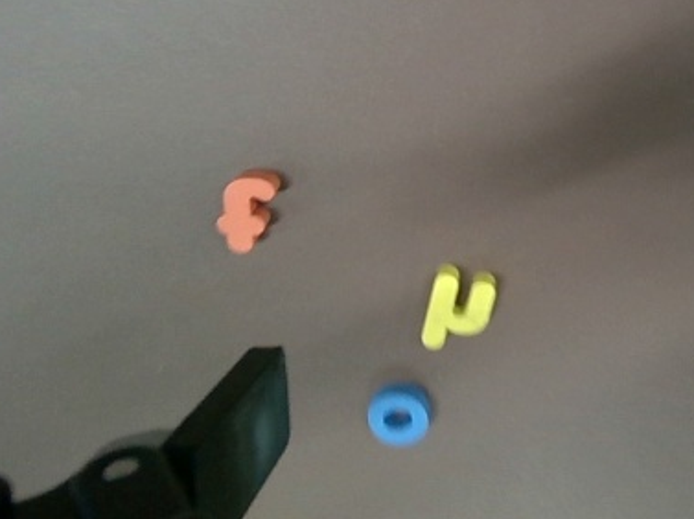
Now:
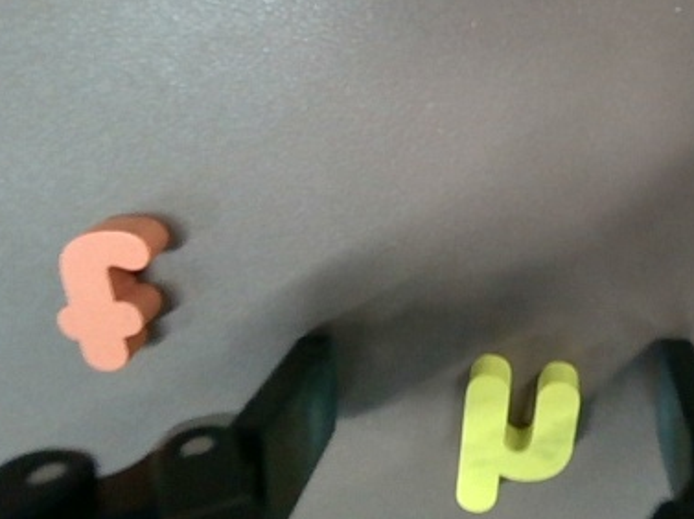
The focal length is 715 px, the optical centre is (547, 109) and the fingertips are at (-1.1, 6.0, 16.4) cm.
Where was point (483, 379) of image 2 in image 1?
[445, 277]
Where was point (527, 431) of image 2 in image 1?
[464, 307]
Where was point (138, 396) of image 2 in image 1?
[253, 267]
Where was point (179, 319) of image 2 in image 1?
[280, 227]
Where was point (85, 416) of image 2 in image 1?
[223, 276]
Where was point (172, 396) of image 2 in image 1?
[270, 268]
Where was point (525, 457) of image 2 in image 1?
[462, 321]
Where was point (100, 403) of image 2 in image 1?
[231, 270]
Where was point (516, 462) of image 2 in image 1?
[457, 323]
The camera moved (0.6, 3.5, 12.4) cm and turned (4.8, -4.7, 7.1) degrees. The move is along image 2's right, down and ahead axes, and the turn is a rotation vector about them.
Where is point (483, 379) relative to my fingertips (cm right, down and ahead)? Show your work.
Match in image 1: (445, 277)
Lens distortion: small
Corrected for the turn = (445, 277) rotated by (-4.8, 4.7, -7.1) degrees = (528, 348)
Parallax in x = 528 − 483 = 45 px
Pixels from centre = 528 − 547 = -19 px
Depth = (focal length × move right − pixels from centre × move ahead) ÷ parallax = (715 × 0.6 − (-19) × 12.4) ÷ 45 = (429 − (-235.6)) ÷ 45 = 664.6 ÷ 45 = 14.8 cm
Right of the camera = (x − centre x) × depth ÷ focal length = (483 − 547) × 14.8 ÷ 715 = -1.3 cm
Down from the camera = (y − centre y) × depth ÷ focal length = (379 − 109) × 14.8 ÷ 715 = 5.6 cm
From the fingertips = (right, down, depth) − fingertips = (-1.3, 5.6, 14.8) − (-1.1, 6.0, 16.4) = (-0.2, -0.4, -1.6) cm
Between the fingers? yes
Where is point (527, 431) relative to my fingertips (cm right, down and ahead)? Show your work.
Match in image 1: (464, 307)
Lens distortion: small
Corrected for the turn = (464, 307) rotated by (-4.8, 4.7, -7.1) degrees = (551, 377)
Parallax in y = 377 − 431 = -54 px
Pixels from centre = 377 − 109 = 268 px
Depth = (focal length × move down − pixels from centre × move ahead) ÷ parallax = (715 × 3.5 − 268 × 12.4) ÷ (-54) = (2502.5 − 3323.2) ÷ (-54) = -820.7 ÷ (-54) = 15.2 cm
Right of the camera = (x − centre x) × depth ÷ focal length = (527 − 547) × 15.2 ÷ 715 = -0.4 cm
Down from the camera = (y − centre y) × depth ÷ focal length = (431 − 109) × 15.2 ÷ 715 = 6.8 cm
From the fingertips = (right, down, depth) − fingertips = (-0.4, 6.8, 15.2) − (-1.1, 6.0, 16.4) = (0.7, 0.8, -1.2) cm
Between the fingers? yes
